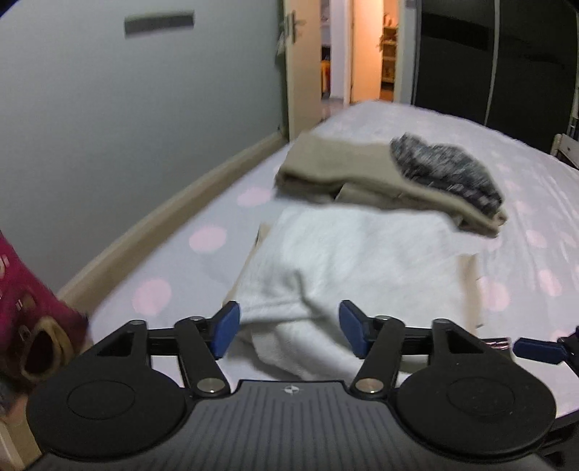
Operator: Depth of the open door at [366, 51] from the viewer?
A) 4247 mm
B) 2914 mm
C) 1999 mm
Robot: B
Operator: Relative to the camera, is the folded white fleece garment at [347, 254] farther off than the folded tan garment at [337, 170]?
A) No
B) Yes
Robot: A
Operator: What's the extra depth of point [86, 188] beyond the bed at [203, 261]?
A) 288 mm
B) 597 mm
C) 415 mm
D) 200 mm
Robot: C
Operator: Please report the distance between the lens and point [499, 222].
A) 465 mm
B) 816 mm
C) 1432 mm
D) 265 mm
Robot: A
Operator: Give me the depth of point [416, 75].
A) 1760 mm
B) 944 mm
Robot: A
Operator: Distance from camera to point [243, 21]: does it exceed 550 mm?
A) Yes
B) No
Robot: A
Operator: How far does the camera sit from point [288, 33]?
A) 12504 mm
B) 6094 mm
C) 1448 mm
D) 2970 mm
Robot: C
